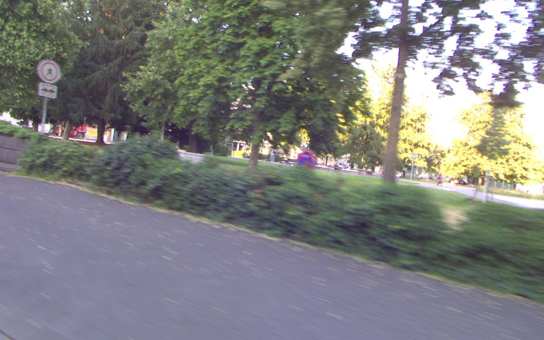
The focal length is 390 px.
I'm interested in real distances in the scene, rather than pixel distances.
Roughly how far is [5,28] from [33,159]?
12.9 meters

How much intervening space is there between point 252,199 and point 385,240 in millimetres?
2400

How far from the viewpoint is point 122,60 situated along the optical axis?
31.3 m

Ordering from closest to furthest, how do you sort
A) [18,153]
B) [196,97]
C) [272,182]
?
[272,182] → [18,153] → [196,97]

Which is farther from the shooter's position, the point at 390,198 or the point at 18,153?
the point at 18,153

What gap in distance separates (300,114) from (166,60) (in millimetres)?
8759

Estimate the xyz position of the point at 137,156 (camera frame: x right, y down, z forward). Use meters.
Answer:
(-2.99, -0.29, 8.56)

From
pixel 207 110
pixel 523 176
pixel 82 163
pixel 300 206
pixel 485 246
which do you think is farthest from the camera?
pixel 523 176

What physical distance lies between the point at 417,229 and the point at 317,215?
1.57m

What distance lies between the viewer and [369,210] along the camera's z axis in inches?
239

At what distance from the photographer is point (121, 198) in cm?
853

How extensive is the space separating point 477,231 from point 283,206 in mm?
2865

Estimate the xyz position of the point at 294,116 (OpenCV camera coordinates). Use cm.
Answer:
(94, -219, 1672)

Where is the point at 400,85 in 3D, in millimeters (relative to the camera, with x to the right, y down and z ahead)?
(3396, -2176, 10668)

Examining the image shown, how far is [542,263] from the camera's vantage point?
5240 mm

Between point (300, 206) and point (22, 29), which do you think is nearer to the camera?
point (300, 206)

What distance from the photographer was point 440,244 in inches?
229

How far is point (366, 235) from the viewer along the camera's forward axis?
6.27 meters

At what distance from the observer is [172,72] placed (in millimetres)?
22516

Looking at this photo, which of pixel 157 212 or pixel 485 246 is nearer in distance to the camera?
pixel 485 246

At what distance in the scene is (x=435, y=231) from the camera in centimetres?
588

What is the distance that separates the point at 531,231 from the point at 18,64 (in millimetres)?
21945

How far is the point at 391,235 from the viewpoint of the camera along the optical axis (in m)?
5.98
